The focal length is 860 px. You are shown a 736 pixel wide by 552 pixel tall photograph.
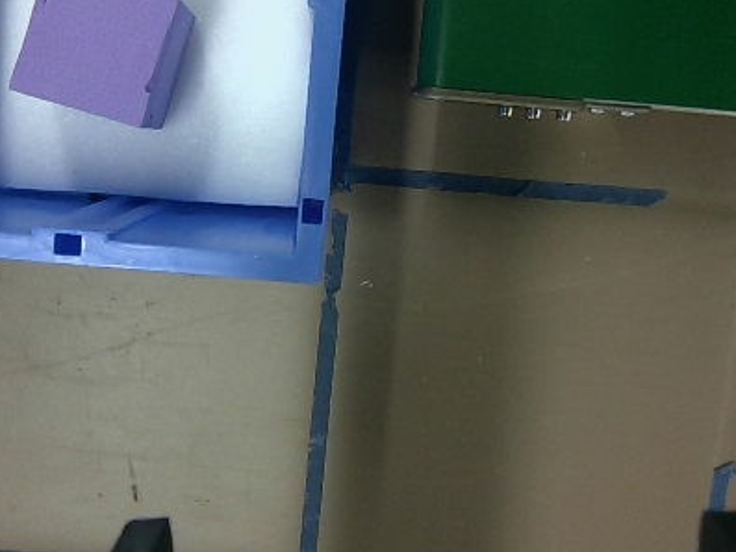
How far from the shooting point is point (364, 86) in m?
0.469

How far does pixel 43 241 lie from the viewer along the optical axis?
34.1 centimetres

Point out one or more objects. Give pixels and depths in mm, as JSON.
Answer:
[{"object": "purple block", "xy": [97, 41], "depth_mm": 375}, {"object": "bin", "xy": [82, 236], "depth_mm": 342}]

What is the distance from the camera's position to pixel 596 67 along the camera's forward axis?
1.325ft

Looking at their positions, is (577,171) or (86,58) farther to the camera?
(577,171)

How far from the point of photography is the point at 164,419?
19.60 inches

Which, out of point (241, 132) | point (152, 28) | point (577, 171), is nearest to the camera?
point (152, 28)

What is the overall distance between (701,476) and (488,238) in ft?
0.629

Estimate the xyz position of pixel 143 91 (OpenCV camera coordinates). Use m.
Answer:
(-0.100, -0.082, 0.379)

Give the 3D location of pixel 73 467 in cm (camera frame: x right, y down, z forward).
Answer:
(-17.0, 11.0, 50.1)

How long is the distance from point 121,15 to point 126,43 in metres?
0.012

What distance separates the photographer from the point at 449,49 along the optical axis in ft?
1.316

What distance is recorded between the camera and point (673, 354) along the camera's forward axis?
0.500 meters

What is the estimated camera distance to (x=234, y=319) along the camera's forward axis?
489 mm

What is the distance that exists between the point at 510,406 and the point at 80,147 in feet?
0.912

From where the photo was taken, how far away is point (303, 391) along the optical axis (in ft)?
1.633

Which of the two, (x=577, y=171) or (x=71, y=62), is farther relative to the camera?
(x=577, y=171)

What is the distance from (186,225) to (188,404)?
0.464ft
